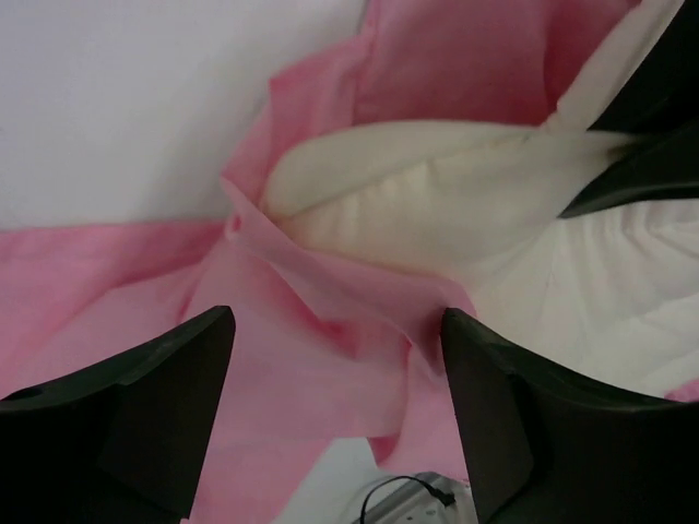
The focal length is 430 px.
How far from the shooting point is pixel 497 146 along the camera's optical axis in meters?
0.14

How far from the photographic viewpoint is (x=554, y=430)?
66 millimetres

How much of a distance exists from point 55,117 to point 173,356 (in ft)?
0.78

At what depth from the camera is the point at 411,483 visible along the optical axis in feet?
1.50

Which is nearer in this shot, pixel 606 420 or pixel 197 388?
pixel 606 420

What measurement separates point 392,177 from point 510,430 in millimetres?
91

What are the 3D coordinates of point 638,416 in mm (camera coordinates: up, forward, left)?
(-16, 47, -32)

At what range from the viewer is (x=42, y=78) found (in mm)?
247

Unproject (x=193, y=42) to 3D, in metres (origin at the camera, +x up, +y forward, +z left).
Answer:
(0.131, 0.244, 0.092)

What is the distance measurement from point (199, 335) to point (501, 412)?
0.261ft

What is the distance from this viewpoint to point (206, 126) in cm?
26.2

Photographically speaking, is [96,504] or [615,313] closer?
[96,504]

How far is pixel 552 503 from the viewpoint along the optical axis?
7.1 cm

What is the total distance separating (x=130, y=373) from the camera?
8.7 cm

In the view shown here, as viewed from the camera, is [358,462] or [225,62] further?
[358,462]

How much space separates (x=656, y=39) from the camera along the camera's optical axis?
103mm

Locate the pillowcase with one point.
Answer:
(305, 349)

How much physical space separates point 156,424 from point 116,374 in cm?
1.5
